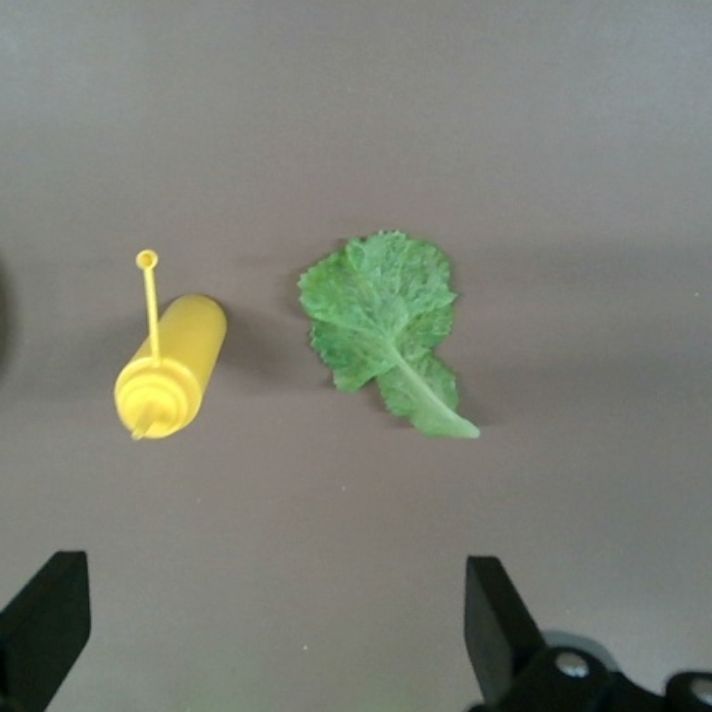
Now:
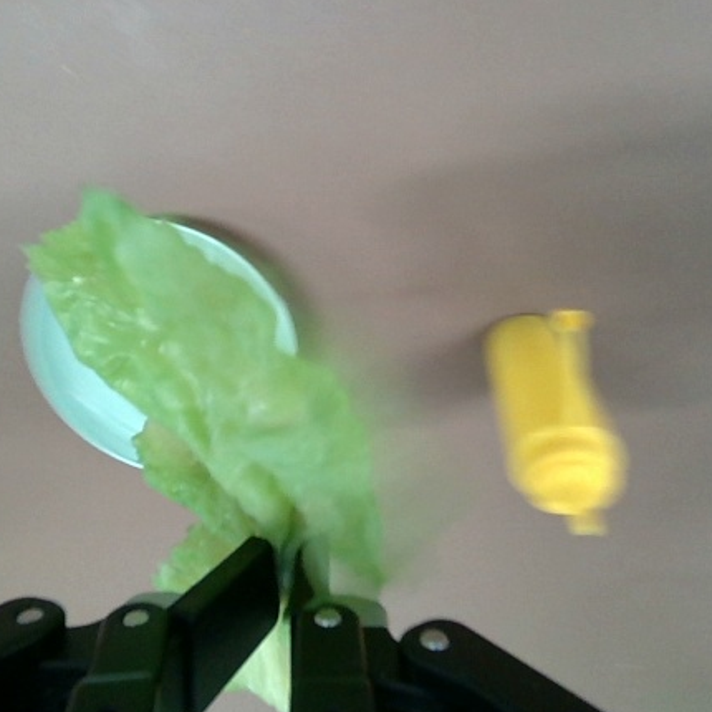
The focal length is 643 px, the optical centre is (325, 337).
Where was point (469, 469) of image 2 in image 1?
[153, 443]
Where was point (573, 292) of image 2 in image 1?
[235, 277]
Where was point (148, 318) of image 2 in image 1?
out of view
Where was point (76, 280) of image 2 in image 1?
out of view
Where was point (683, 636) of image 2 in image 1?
[353, 616]
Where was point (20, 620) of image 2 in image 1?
on the gripper
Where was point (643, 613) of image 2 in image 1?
[317, 593]
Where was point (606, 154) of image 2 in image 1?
[257, 158]
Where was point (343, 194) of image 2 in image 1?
[33, 169]
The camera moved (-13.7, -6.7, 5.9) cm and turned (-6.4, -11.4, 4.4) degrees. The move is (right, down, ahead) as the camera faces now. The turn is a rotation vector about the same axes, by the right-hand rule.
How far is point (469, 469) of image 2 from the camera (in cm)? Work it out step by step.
Same point in image 1: (153, 443)
Lens distortion: small
With the camera's turn undone = (153, 443) rotated by (6.4, 11.4, -4.4) degrees = (292, 375)
Shift in x = 292 - 469 = -177 px
Pixels from centre = 292 - 325 = -33 px
Depth = (focal length · move right - pixels from centre · move ahead) / shift = (643 · (-13.7) - (-33) · 5.9) / (-177) = (-8809.1 - (-194.7)) / (-177) = -8614.4 / (-177) = 48.7 cm
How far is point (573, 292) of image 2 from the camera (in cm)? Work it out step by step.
Same point in image 1: (235, 277)
Lens distortion: small
With the camera's turn undone = (235, 277) rotated by (6.4, 11.4, -4.4) degrees = (356, 206)
Shift in x = 356 - 573 = -217 px
Pixels from centre = 356 - 325 = 31 px
Depth = (focal length · move right - pixels from centre · move ahead) / shift = (643 · (-13.7) - 31 · 5.9) / (-217) = (-8809.1 - 182.9) / (-217) = -8992 / (-217) = 41.4 cm
